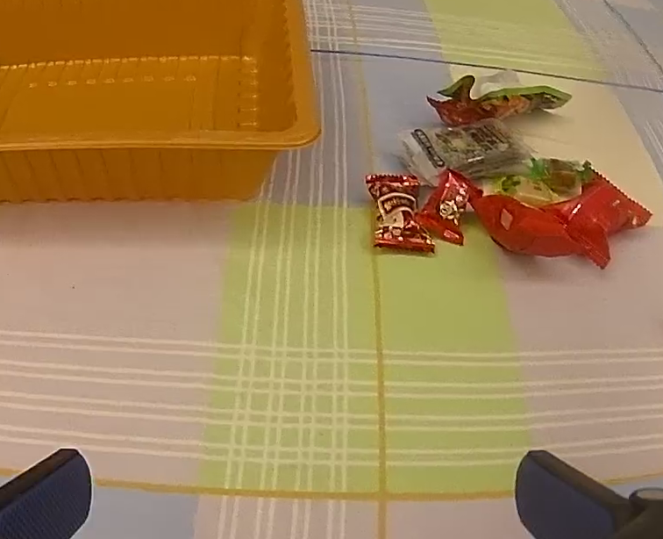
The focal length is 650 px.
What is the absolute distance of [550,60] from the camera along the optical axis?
53.2 centimetres

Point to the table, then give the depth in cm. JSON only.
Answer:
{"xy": [110, 338], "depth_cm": 30.8}

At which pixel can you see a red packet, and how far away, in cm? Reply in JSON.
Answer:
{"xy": [550, 221], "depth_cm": 34.7}

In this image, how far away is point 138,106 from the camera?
1.413ft

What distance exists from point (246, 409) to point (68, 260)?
13.4 centimetres

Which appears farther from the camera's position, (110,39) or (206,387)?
(110,39)

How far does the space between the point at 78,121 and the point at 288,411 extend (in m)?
0.26

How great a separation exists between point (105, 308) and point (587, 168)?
305 millimetres

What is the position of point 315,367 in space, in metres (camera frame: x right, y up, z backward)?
(-0.008, -0.046, -0.310)

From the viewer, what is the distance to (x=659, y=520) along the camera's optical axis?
8.1 cm

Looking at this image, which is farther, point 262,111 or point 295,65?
point 262,111

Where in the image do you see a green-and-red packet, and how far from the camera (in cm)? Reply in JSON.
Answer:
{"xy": [500, 101], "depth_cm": 41.4}

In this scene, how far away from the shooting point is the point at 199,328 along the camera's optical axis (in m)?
0.32

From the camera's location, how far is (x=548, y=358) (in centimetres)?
32.6

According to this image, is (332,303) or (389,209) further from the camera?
(389,209)

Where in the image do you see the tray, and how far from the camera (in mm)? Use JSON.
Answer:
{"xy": [92, 154], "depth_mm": 323}

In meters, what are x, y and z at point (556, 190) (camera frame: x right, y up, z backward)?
(0.147, 0.053, -0.409)

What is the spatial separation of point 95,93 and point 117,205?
0.12 metres

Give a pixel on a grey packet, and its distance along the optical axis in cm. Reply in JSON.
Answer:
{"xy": [460, 147], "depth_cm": 39.9}

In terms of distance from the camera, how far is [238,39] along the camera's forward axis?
0.47 m

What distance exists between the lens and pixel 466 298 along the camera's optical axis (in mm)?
347

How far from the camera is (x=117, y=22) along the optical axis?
0.45 metres
